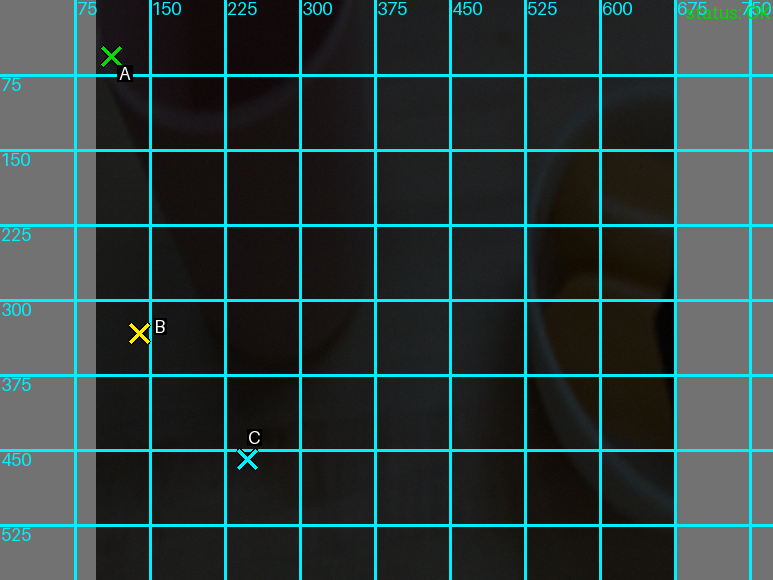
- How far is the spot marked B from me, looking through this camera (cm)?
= 22.0
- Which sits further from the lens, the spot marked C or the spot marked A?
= spot marked C
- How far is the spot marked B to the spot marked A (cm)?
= 9.4
